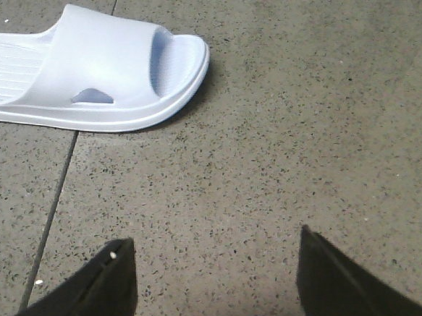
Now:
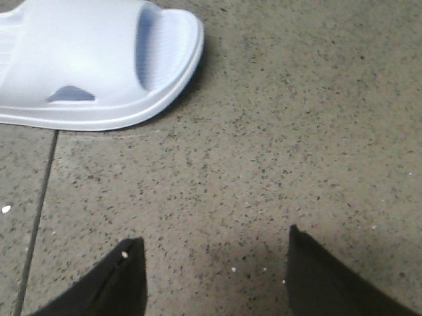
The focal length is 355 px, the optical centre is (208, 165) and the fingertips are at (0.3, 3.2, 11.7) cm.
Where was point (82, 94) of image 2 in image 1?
[102, 96]
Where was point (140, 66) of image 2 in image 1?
[153, 77]
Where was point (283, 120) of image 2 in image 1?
[280, 128]
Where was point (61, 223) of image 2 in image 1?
[77, 207]
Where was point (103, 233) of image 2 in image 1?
[114, 217]
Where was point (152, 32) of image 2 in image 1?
[164, 53]
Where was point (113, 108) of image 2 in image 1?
[128, 111]
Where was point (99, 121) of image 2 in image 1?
[115, 123]
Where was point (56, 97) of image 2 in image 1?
[78, 99]
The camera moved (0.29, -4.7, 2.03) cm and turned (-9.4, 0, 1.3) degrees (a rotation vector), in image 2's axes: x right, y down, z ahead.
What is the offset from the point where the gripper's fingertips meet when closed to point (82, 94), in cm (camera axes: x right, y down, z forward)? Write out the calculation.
In image 1: (102, 96)
Lens distortion: small
With the camera's turn undone = (102, 96) rotated by (9.4, 0, -1.3) degrees = (95, 36)
Disparity in y = 36 - 94 = -58 px
Pixels from centre = 36 - 165 = -129 px
Depth = (focal length * move down - pixels from centre * move ahead) / disparity = (355 * (-4.7) - (-129) * 2.03) / (-58) = (-1668.5 - (-261.87)) / (-58) = -1406.63 / (-58) = 24.3 cm
Right of the camera = (x - centre x) * depth / focal length = (82 - 208) * 24.3 / 355 = -8.6 cm
Down from the camera = (y - centre y) * depth / focal length = (94 - 165) * 24.3 / 355 = -4.9 cm
Offset = (right, down, depth) - fingertips = (-8.6, -4.9, 24.3) - (0.3, 3.2, 11.7) = (-8.9, -8.1, 12.6) cm
Between the fingers? no
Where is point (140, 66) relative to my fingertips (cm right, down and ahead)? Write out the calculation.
In image 1: (153, 77)
Lens distortion: small
With the camera's turn undone = (153, 77) rotated by (9.4, 0, -1.3) degrees = (147, 13)
Disparity in y = 13 - 66 = -53 px
Pixels from centre = 13 - 165 = -152 px
Depth = (focal length * move down - pixels from centre * move ahead) / disparity = (355 * (-4.7) - (-152) * 2.03) / (-53) = (-1668.5 - (-308.56)) / (-53) = -1359.94 / (-53) = 25.7 cm
Right of the camera = (x - centre x) * depth / focal length = (140 - 208) * 25.7 / 355 = -4.9 cm
Down from the camera = (y - centre y) * depth / focal length = (66 - 165) * 25.7 / 355 = -7.2 cm
Offset = (right, down, depth) - fingertips = (-4.9, -7.2, 25.7) - (0.3, 3.2, 11.7) = (-5.2, -10.4, 14.0) cm
Between the fingers? no
